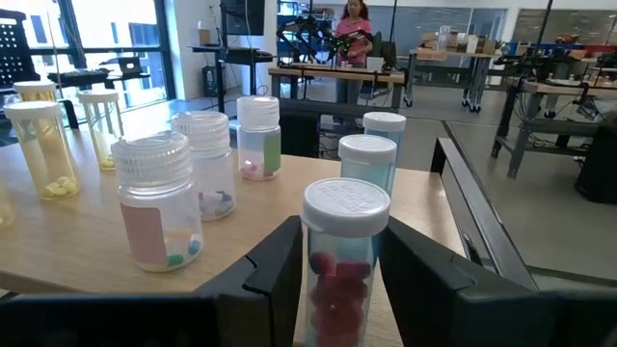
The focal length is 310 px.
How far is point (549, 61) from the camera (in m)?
2.764
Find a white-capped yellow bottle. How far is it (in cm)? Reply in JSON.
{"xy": [35, 116], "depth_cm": 18.4}
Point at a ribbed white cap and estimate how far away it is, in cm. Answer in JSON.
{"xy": [202, 124], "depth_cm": 17.5}
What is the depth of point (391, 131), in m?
0.188
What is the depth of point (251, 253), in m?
0.076
